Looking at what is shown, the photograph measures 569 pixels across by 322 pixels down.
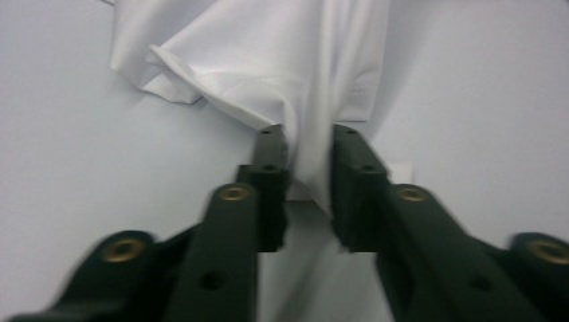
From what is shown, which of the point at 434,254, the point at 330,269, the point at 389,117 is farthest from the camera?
the point at 389,117

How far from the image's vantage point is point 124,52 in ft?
0.524

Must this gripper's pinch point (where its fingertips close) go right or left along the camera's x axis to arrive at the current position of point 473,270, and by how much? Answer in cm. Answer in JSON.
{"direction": "right", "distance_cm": 2.4}

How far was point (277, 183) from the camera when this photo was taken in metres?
0.082

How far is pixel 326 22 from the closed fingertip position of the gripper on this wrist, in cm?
5.7

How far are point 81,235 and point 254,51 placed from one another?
4.91 inches

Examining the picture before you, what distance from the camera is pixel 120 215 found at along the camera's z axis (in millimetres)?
146

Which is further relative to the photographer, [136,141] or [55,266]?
[136,141]

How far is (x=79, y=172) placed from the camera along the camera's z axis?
0.157 meters

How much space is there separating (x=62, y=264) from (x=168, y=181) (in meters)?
0.061

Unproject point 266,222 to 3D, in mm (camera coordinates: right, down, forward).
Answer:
(-6, 19, 90)

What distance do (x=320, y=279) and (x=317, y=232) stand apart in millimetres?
20

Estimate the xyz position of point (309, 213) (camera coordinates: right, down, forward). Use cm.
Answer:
(1.1, 2.4, 13.2)

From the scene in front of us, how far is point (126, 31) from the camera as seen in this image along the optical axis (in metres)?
0.159

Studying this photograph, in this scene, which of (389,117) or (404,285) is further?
(389,117)

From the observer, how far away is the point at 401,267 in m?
0.067

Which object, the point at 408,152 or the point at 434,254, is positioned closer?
the point at 434,254

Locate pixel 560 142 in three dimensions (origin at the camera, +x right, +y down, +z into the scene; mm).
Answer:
(137, -9, 144)

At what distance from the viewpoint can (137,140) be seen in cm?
16.4

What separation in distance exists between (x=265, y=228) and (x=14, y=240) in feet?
0.452

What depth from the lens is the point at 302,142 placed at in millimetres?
106

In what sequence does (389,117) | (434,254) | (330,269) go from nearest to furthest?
(434,254) < (330,269) < (389,117)

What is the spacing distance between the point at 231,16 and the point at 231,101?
0.046 meters

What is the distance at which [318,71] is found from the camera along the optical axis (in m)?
0.114

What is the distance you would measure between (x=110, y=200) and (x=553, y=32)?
0.886 ft

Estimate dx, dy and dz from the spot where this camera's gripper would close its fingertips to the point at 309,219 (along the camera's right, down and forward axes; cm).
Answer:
(0.1, 2.4, 2.0)

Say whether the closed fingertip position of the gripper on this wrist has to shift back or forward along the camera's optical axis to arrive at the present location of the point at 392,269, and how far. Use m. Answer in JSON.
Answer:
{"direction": "back", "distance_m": 0.039}
